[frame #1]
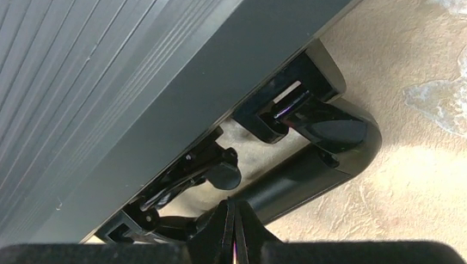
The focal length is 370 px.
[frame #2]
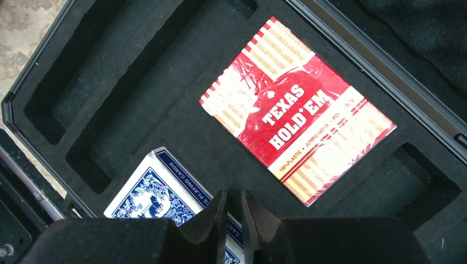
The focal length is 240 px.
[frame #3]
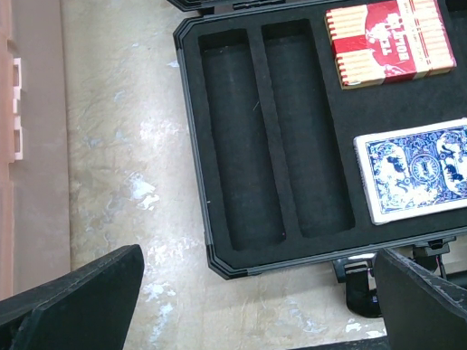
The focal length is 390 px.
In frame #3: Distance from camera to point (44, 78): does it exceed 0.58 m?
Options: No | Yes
No
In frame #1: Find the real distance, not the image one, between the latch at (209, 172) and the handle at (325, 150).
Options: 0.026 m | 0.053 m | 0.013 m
0.053 m
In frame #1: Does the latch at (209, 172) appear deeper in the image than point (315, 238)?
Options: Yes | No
No
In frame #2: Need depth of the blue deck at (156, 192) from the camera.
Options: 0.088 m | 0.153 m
0.153 m
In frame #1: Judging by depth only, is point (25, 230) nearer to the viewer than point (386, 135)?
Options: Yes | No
Yes
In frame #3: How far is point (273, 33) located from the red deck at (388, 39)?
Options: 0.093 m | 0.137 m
0.093 m
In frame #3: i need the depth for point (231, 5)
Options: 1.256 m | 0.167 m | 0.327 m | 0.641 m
0.327 m
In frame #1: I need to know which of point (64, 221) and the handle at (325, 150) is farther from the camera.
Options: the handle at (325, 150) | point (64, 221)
the handle at (325, 150)
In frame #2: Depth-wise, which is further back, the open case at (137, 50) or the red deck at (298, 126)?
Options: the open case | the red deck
the open case
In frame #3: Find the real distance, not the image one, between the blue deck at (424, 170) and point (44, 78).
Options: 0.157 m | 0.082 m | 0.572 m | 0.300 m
0.300 m
